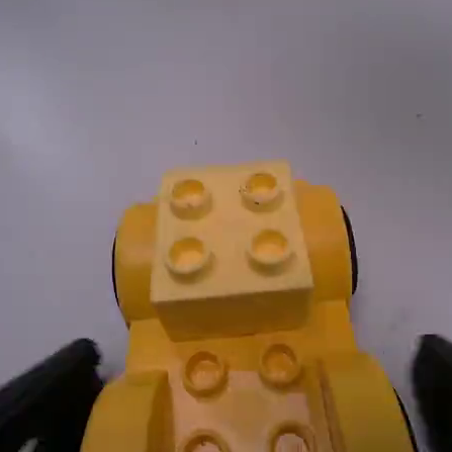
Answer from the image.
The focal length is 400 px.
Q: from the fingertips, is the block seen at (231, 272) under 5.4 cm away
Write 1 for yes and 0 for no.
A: 1
